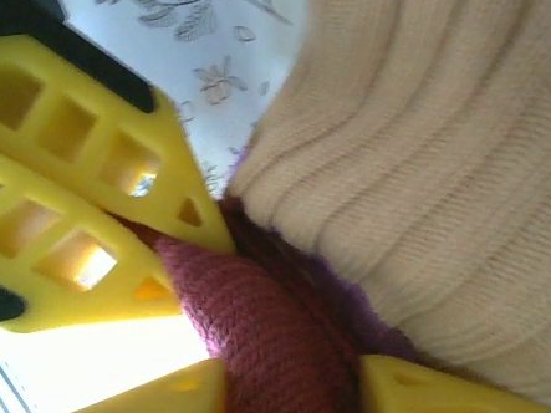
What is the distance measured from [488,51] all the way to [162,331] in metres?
0.136

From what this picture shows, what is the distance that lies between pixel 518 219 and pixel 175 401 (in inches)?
2.42

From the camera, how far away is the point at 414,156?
0.087 m

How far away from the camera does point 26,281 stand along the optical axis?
0.085 meters

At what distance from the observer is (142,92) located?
0.311 feet

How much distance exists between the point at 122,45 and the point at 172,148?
0.074 meters

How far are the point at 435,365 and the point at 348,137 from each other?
45 mm

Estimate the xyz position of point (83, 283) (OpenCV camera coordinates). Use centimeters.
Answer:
(-3.7, 1.5, 9.5)

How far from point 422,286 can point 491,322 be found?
1.3 cm

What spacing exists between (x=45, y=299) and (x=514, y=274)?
8.1cm

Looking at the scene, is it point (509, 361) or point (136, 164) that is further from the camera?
point (136, 164)

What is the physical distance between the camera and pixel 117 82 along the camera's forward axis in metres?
0.093

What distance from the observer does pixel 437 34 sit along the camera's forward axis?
85 mm

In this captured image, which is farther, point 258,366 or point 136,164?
point 136,164

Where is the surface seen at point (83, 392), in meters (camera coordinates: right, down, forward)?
(-0.089, 0.086, 0.229)

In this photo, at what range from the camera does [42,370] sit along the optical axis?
0.262 meters

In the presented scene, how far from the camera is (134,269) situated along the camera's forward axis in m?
0.094

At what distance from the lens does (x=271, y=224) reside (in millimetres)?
104

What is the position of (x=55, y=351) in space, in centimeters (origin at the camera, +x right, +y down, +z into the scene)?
(-10.9, 7.2, 24.4)

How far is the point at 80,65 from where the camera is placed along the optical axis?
90 mm
